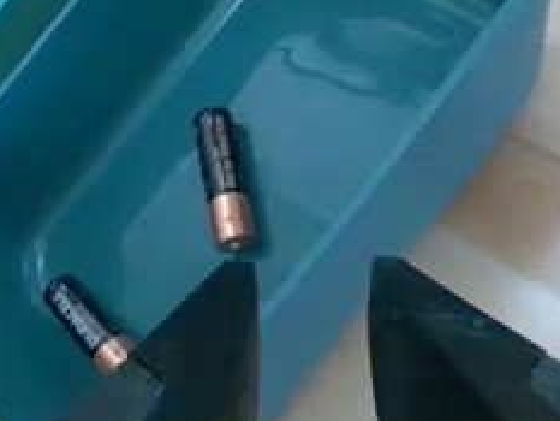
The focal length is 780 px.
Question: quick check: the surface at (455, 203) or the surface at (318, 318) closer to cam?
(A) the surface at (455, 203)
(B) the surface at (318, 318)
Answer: (B)

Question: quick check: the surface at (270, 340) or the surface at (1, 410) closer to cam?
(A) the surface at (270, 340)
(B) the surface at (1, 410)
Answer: (A)

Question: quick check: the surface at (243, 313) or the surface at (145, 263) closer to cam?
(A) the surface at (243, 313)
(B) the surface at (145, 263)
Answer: (A)

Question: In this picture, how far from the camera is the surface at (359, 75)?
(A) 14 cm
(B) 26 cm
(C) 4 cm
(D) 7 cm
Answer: (B)

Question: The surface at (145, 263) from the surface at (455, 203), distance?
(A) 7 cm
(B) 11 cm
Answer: (B)

